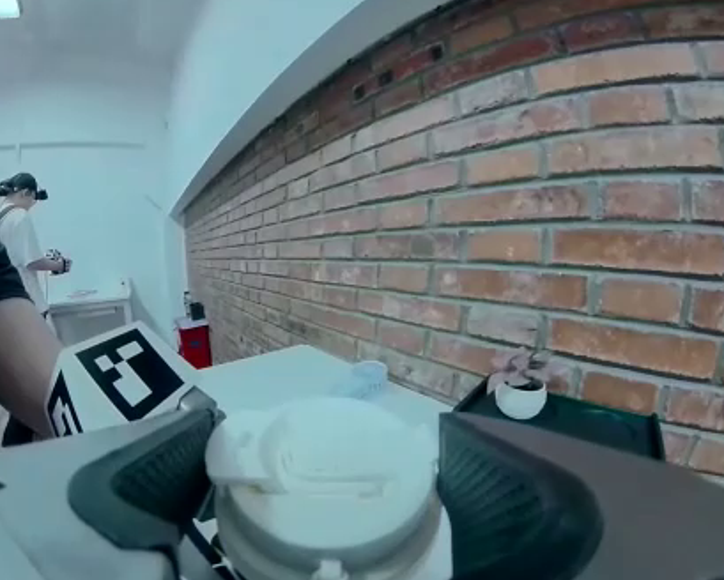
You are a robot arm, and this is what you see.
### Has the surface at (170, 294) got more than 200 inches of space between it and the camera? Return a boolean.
false

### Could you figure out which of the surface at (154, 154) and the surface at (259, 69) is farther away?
surface at (154, 154)

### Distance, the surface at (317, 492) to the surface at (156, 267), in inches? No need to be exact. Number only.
110

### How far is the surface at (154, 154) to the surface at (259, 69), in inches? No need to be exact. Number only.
91

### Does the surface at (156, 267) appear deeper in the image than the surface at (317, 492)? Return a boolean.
true

